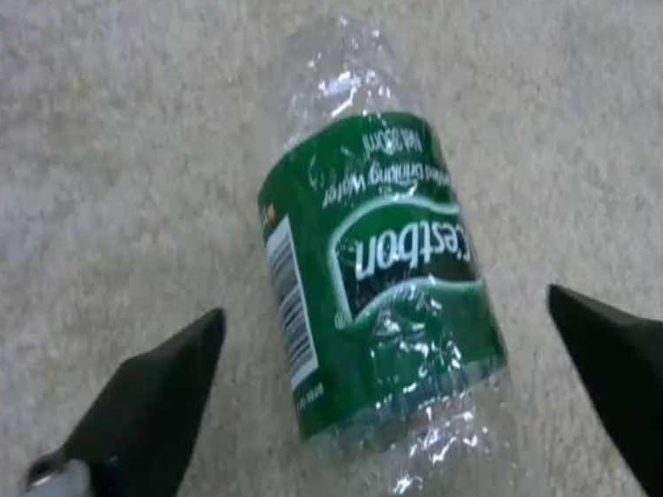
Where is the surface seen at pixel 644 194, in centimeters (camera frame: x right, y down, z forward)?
(16.4, -2.1, 21.9)

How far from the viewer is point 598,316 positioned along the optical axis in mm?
104

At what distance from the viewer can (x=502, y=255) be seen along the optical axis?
181mm

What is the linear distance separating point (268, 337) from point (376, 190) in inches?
2.23

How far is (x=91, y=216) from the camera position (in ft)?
0.482

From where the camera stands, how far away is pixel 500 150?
0.205 meters

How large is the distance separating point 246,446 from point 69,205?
0.084m

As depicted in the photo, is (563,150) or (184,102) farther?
(563,150)

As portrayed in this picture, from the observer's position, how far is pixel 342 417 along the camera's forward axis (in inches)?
4.21

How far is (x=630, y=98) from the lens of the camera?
0.250 m

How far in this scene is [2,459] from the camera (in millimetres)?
116

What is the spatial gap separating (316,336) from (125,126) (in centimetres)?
10.1

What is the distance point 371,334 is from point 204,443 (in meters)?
0.058

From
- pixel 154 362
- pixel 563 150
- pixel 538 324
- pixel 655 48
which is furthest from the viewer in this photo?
pixel 655 48

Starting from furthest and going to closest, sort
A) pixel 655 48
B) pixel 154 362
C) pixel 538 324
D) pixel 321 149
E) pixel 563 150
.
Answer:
pixel 655 48 > pixel 563 150 > pixel 538 324 > pixel 321 149 > pixel 154 362

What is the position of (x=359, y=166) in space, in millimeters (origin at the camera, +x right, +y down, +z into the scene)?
(7, -16, 113)

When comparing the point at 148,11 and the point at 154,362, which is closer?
the point at 154,362

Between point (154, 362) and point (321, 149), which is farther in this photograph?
point (321, 149)

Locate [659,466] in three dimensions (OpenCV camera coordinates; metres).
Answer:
(0.067, 0.034, 0.084)

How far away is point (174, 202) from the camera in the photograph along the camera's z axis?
0.510ft

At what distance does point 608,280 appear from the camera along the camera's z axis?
0.621ft

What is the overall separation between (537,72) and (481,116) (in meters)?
0.054

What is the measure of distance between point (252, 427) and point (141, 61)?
0.117 metres
